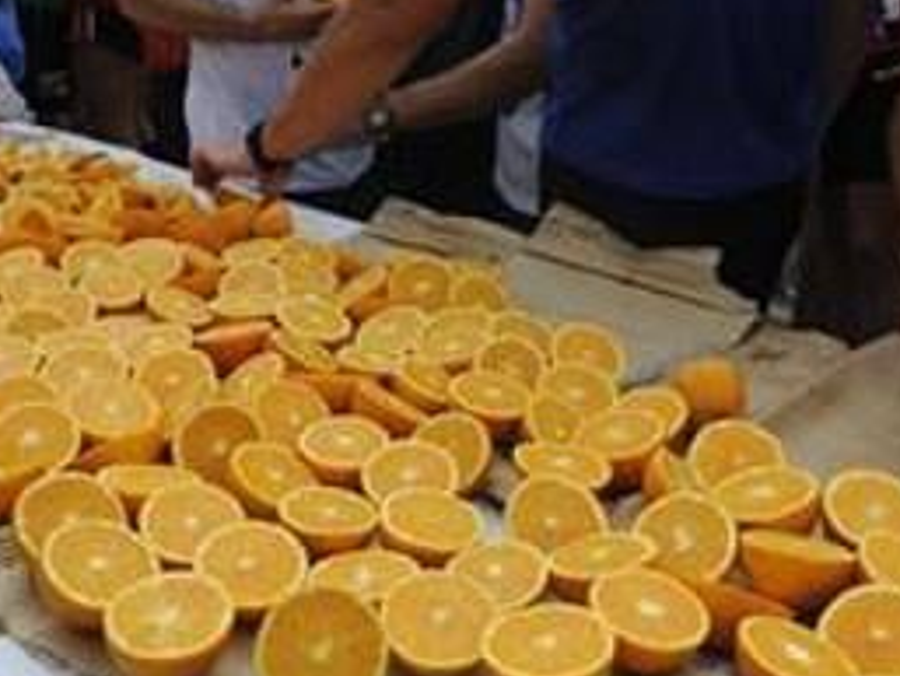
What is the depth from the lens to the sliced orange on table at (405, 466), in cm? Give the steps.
Edge pixels: (360, 477), (458, 465)
Real size across the view ≈ 9.3 cm
Apparent size = √((458 - 360)² + (477 - 465)²) = 99 px
Focal length ≈ 1410 px
Distance from the camera = focal length · real size / apparent size = 1410 · 9.3 / 99 = 132.5 cm
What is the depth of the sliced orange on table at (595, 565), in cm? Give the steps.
Edge pixels: (552, 591), (643, 537)
Real size across the view ≈ 8.7 cm
Apparent size = √((643 - 552)² + (591 - 537)²) = 106 px
Distance from the camera = focal length · real size / apparent size = 1410 · 8.7 / 106 = 115.7 cm
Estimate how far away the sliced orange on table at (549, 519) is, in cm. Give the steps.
Edge pixels: (503, 517), (607, 517)
Real size across the view ≈ 9.3 cm
Apparent size = 607 - 503 = 104 px
Distance from the camera = focal length · real size / apparent size = 1410 · 9.3 / 104 = 126.1 cm
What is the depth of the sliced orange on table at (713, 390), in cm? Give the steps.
Edge pixels: (669, 382), (747, 382)
Real size across the view ≈ 8.0 cm
Apparent size = 747 - 669 = 78 px
Distance from the camera = focal length · real size / apparent size = 1410 · 8.0 / 78 = 144.6 cm
